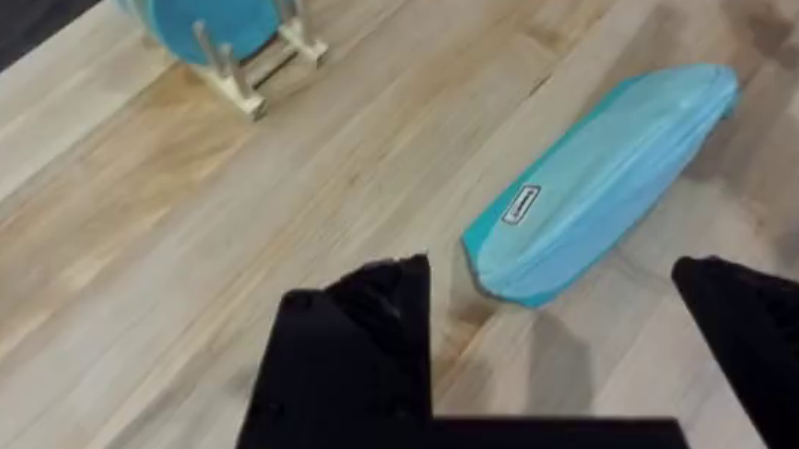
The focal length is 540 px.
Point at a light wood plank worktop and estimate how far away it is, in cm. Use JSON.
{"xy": [184, 239], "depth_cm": 38.8}
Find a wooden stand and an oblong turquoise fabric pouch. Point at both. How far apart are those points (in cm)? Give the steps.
Wooden stand: at (238, 86), depth ≈ 39.4 cm
Oblong turquoise fabric pouch: at (599, 181), depth ≈ 33.9 cm
Offset in the image plane ≈ 25.8 cm
Depth offset = 39.4 - 33.9 = 5.5 cm
Straight-line distance = sqrt(offset in the image plane^2 + depth offset^2) = sqrt(25.8^2 + 5.5^2) = 26.4 cm
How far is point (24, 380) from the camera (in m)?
0.350
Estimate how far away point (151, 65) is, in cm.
42.9
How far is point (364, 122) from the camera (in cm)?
43.0
